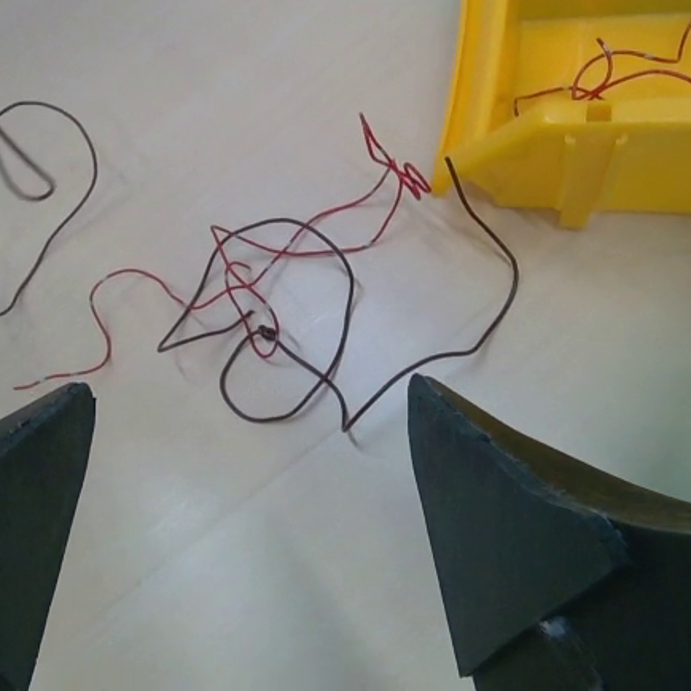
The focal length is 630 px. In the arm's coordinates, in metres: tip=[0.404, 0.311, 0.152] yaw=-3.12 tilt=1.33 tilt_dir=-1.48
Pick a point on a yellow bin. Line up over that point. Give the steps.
Yellow bin: pixel (661, 145)
Where the gripper would land: (345, 483)
Gap right in the image ≈ 0.121 m
Gap up in the image ≈ 0.084 m
Image right, in the arm's axes = (cos(yaw), sin(yaw)) = (cos(-3.12), sin(-3.12)) = (-1.000, -0.022)
Image up, in the arm's axes = (-sin(yaw), cos(yaw)) = (0.022, -1.000)
Move = gap right × image right + gap up × image up = 0.121 × (-1.000, -0.022) + 0.084 × (0.022, -1.000) = (-0.119, -0.087) m
Goal = tip + move = (0.404, 0.311) + (-0.119, -0.087) = (0.285, 0.224) m
Length of the move = √((-0.119)² + (-0.087)²) = 0.147 m
Lined up before moving (within 0.02 m)? 0.147 ≥ 0.02, so no
